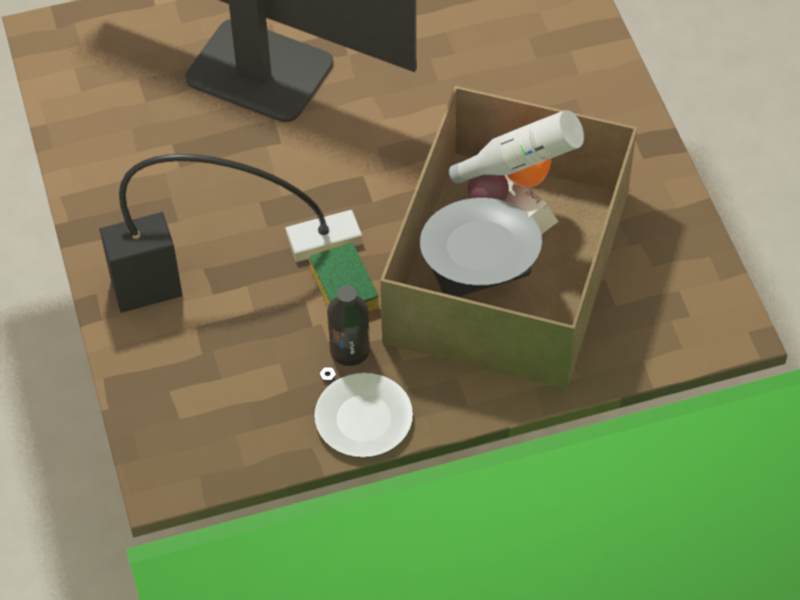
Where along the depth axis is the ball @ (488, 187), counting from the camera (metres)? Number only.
3.14
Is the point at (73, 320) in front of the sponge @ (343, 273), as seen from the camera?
nope
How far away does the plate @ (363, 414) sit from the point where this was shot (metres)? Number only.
3.05
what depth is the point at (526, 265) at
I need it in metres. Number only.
3.04
